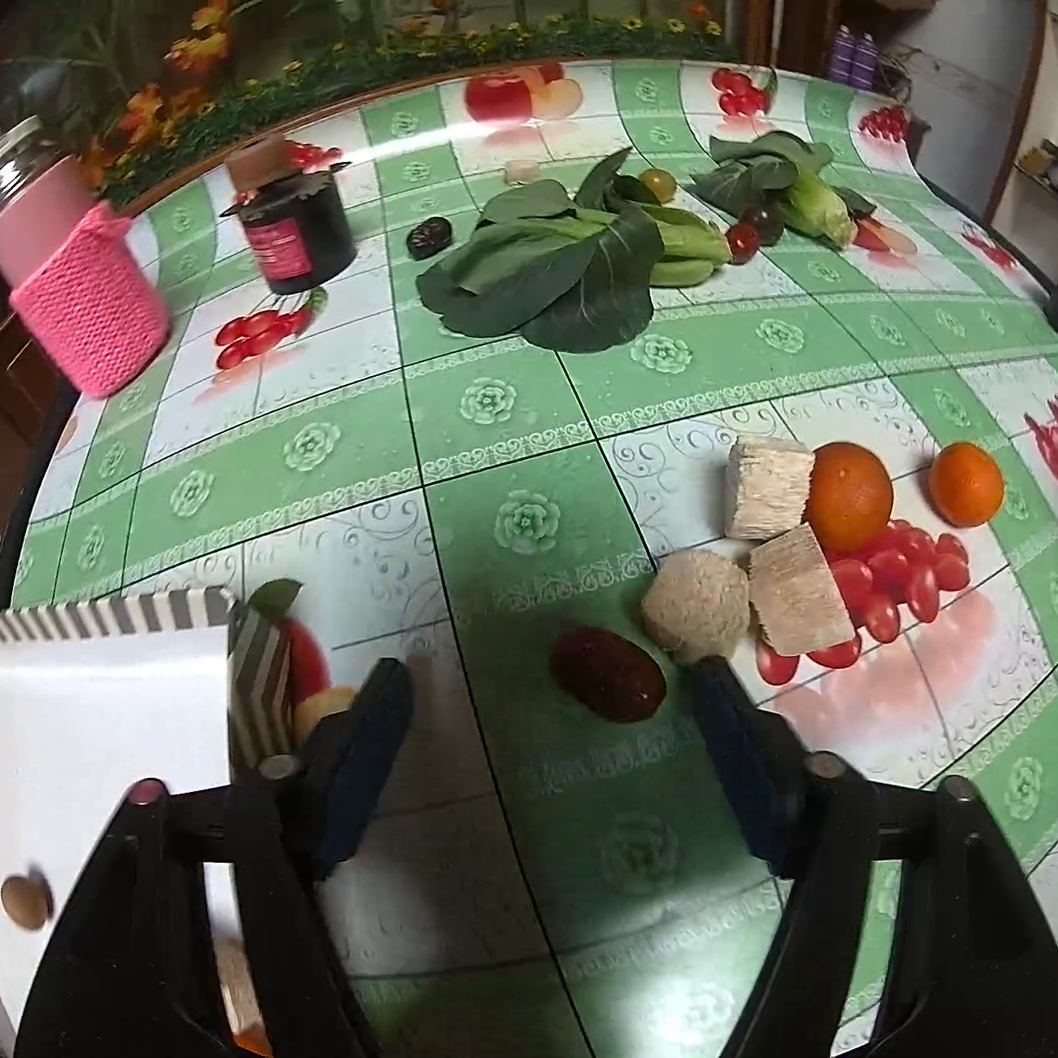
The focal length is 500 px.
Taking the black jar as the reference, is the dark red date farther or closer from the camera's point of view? Closer.
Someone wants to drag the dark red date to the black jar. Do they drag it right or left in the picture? Left.
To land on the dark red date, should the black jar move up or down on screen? Down.
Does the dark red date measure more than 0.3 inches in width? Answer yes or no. Yes.
